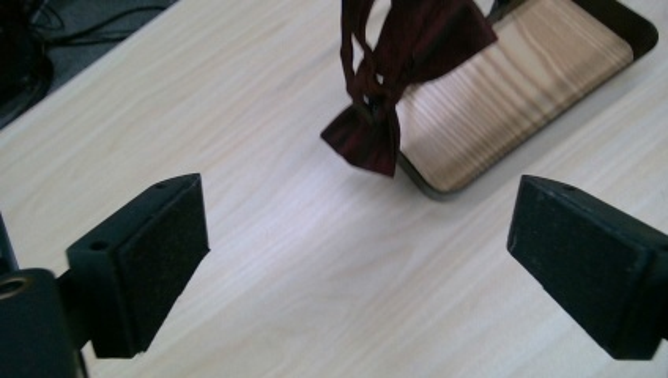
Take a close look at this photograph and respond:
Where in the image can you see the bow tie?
(378,87)

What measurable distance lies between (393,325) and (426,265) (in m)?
0.050

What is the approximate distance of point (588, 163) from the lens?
0.834 feet

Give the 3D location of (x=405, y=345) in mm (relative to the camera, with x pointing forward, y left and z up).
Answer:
(242, -51, -111)

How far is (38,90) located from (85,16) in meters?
0.339

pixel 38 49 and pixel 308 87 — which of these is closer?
pixel 308 87

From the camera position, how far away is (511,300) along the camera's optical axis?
238mm

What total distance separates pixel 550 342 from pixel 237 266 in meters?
0.234

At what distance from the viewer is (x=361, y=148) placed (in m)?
0.244

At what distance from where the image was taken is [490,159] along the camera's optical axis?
259mm

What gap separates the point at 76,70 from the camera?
124.0cm

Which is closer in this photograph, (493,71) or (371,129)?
(371,129)

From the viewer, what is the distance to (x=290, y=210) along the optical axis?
28.5cm

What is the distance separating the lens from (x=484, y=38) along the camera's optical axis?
0.560 ft

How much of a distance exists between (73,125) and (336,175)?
289 mm

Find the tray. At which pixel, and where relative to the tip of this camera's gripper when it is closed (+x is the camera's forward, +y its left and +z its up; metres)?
[511, 87], offset (0.161, -0.132, 0.084)

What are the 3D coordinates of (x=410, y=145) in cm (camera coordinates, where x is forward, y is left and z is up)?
(27.3, -6.1, 3.5)

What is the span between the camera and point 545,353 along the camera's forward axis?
0.742ft
